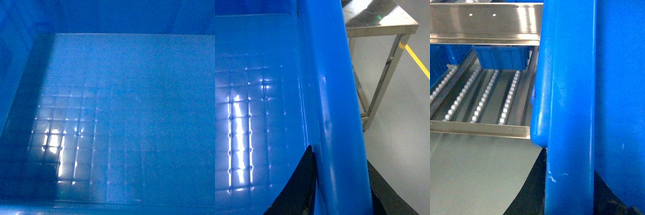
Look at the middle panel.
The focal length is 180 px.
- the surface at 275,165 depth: 8 inches
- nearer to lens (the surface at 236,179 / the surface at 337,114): The surface at 337,114
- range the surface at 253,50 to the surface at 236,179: 7 inches
